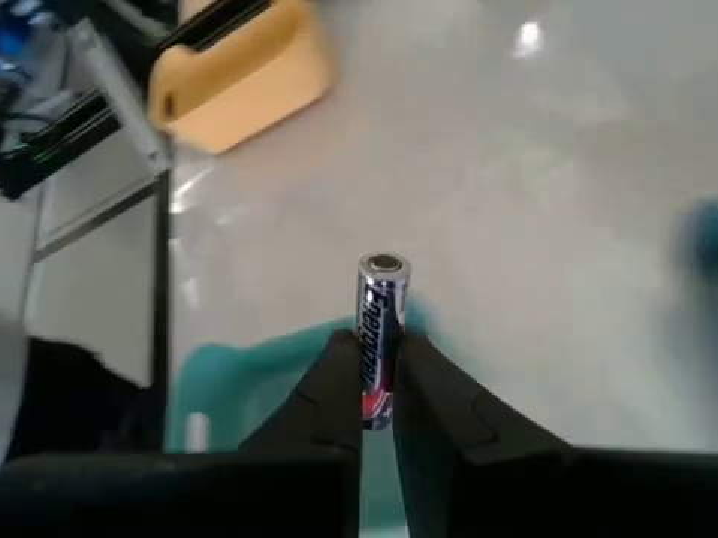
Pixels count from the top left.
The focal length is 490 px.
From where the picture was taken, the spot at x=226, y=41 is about 16.9 in away.
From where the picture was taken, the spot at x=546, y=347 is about 9.9 in away.
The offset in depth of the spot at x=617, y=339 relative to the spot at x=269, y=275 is -4.8 in.
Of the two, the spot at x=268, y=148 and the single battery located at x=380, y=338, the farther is the spot at x=268, y=148.
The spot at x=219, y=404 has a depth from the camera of 11.6 in.
